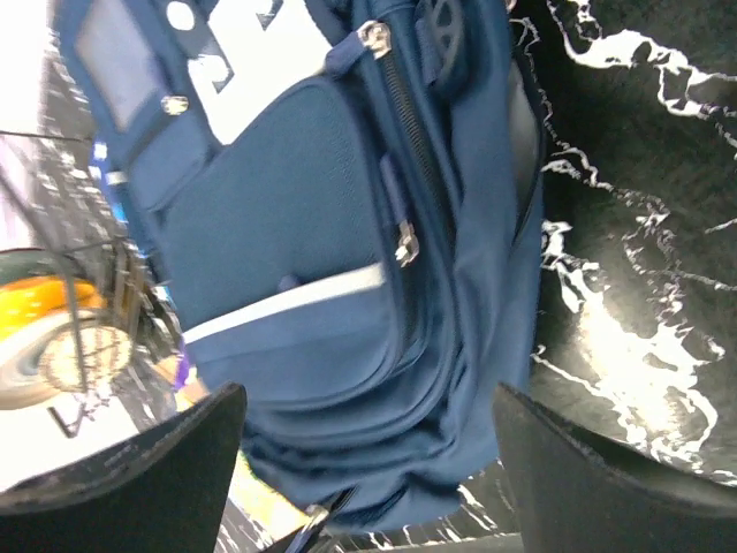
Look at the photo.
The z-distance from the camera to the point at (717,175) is 7.9 inches.
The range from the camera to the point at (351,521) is 11.4 inches.
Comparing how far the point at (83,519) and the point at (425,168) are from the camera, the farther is the point at (425,168).
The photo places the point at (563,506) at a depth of 3.5 inches.
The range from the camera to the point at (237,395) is 5.3 inches.
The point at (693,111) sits 7.8 inches from the camera.
